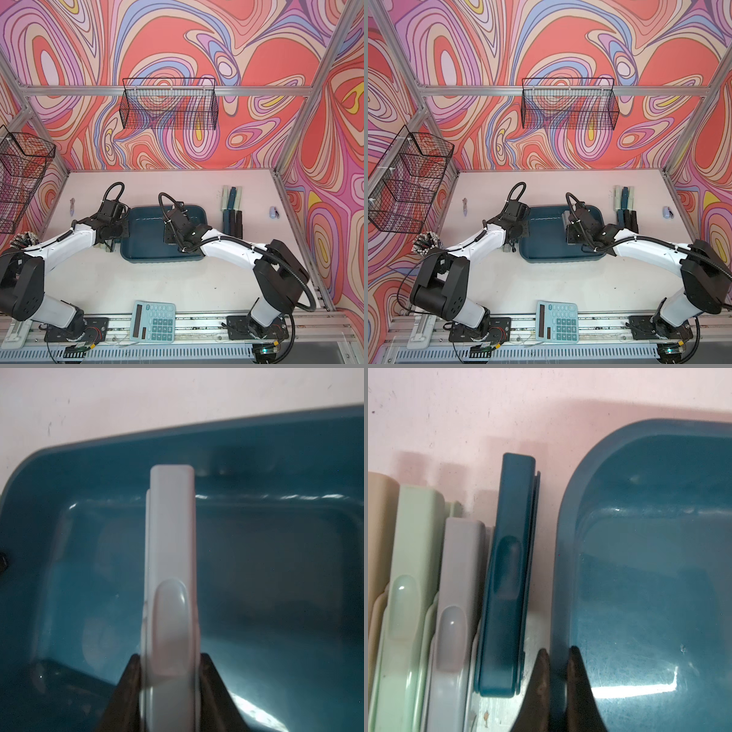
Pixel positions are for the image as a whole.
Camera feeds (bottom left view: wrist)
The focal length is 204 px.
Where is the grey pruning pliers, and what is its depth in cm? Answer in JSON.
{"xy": [170, 541], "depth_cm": 8.9}
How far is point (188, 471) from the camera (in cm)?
9.5
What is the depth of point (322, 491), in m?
0.17
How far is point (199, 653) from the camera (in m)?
0.09
